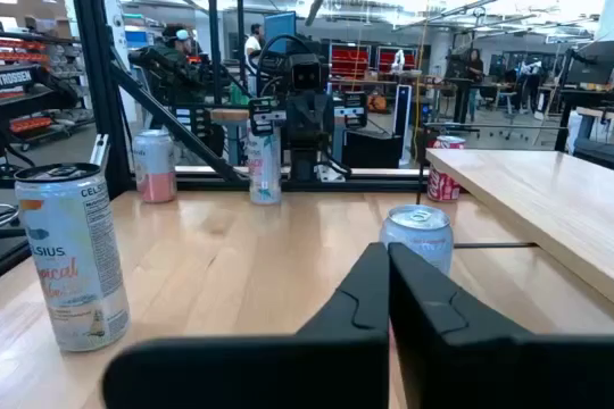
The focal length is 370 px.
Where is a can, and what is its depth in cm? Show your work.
Location: (154, 159)
Endpoints: (151, 129), (157, 202)
Size in the image = sqrt((157 - 151)**2 + (202 - 129)**2) = 73 px
True size ~ 12.9 cm
Depth = focal length * true size / size in the image = 370 * 12.9 / 73 = 65.4 cm
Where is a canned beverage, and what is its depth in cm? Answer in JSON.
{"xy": [66, 214], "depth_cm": 27.3}
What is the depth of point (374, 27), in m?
3.286
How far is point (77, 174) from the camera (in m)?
0.284
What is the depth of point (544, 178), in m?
0.373
